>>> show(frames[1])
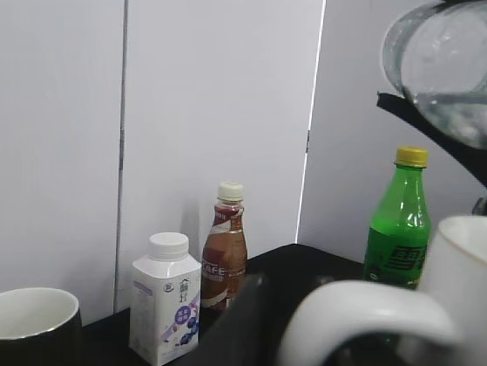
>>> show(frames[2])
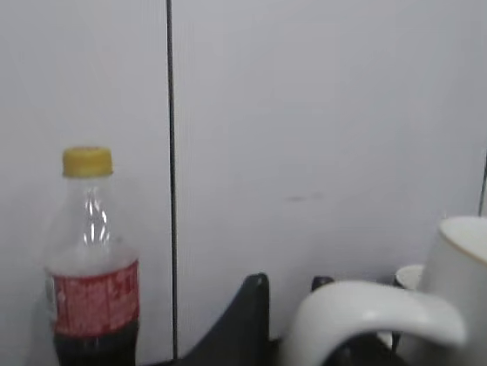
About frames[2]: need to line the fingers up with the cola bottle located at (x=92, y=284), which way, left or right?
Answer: Left!
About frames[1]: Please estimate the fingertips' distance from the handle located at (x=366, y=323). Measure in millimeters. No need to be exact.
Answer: About 44 mm from the handle located at (x=366, y=323).
